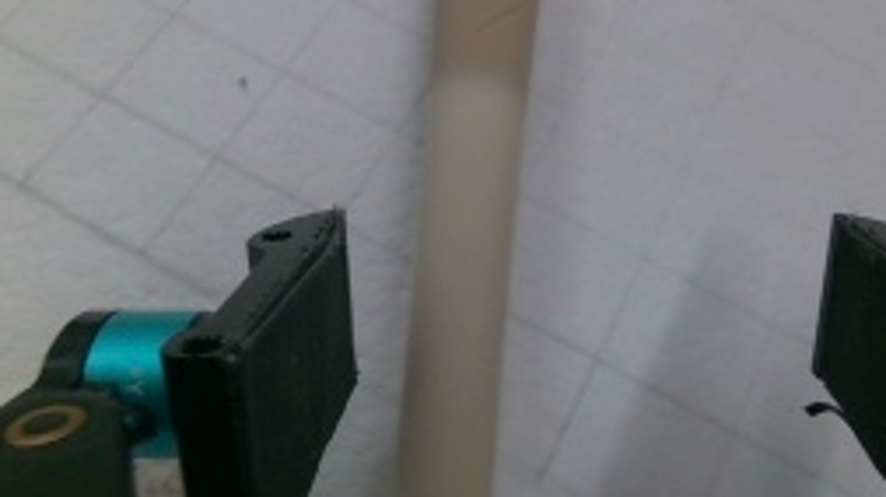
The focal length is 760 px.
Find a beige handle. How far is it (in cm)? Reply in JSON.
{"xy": [446, 400], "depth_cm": 11.6}
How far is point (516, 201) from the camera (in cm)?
13.1
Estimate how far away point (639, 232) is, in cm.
13.1
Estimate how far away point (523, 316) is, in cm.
12.3
